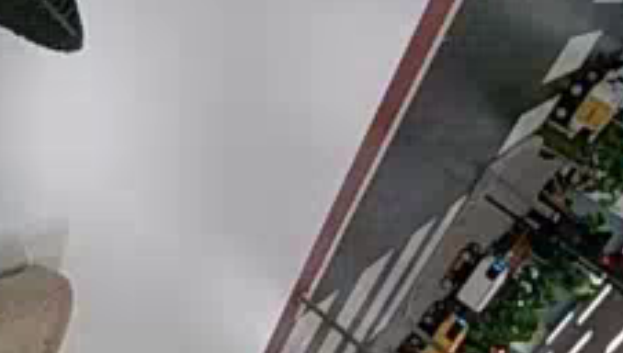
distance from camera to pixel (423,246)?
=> around 18.8 feet
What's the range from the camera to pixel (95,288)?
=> around 1.3 feet
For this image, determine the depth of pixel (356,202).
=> around 11.8 feet
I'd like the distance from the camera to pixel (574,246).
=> around 24.6 feet
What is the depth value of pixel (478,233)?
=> around 24.8 feet
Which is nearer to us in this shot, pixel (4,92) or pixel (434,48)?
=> pixel (4,92)
